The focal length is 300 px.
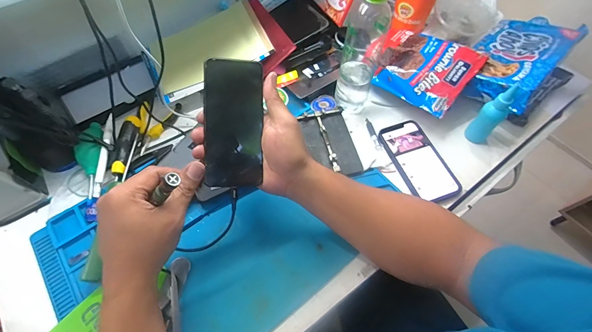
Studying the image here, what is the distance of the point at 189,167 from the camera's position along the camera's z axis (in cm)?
33.2

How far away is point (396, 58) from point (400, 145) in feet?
0.570

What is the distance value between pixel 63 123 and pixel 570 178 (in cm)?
181.7

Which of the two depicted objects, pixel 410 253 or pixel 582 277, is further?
pixel 410 253

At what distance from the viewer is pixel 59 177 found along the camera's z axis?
1.632ft

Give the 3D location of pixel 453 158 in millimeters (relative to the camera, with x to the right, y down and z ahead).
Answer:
(269, -13, 523)

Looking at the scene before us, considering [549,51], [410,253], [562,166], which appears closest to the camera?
[410,253]

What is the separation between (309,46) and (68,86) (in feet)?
1.536

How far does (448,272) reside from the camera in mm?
364

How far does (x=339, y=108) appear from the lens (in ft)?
1.845

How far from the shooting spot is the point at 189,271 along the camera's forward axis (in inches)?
16.43

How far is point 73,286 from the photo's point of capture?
40.8 cm

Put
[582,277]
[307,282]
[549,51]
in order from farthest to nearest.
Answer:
[549,51], [307,282], [582,277]

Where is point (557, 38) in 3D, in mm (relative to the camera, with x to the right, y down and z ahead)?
(468, -229, 547)

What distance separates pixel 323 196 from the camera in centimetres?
37.2

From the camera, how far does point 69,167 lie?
1.645 ft

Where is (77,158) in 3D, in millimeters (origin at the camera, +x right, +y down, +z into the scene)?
(-342, -12, 469)

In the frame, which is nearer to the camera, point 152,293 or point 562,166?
point 152,293

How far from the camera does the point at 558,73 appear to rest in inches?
22.91

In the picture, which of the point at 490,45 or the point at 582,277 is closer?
the point at 582,277

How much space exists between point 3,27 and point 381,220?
0.649m

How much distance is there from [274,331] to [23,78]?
1.913 ft

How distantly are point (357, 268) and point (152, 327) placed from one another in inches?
10.32
